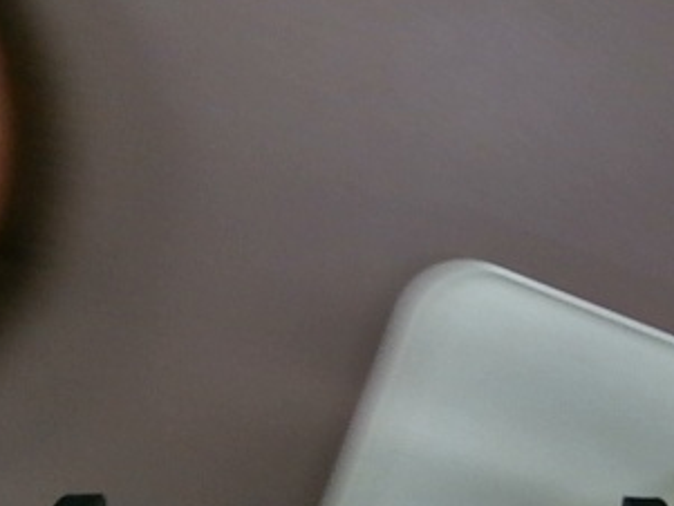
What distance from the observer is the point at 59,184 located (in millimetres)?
435

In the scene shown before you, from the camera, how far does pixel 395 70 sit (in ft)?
1.285

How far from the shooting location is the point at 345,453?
1.343 feet

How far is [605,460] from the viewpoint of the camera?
0.378 m

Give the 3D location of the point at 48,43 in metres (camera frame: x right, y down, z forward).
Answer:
(-0.137, -0.101, 0.432)

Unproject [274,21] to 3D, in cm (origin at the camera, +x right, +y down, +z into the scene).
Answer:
(-2.8, -10.7, 40.4)

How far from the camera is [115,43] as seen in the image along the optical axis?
424mm

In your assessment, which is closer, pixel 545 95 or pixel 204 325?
pixel 545 95

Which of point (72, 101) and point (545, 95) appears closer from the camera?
point (545, 95)

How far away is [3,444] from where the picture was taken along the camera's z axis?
1.484 ft

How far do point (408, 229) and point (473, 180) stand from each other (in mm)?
37

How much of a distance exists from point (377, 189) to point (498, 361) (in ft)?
0.313

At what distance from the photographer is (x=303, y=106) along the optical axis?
404 mm

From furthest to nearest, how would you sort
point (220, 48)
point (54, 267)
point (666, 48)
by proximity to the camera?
1. point (54, 267)
2. point (220, 48)
3. point (666, 48)

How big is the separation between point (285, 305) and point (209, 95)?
0.105m

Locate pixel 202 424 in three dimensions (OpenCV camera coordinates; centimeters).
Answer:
(-6.3, 8.2, 42.6)

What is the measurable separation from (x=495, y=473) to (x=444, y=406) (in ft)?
0.125

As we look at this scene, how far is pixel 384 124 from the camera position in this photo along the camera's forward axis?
395 millimetres

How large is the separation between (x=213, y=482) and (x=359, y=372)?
90 millimetres

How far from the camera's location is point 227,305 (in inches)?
16.51

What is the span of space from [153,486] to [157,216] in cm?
13.1

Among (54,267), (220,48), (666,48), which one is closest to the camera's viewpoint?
(666,48)
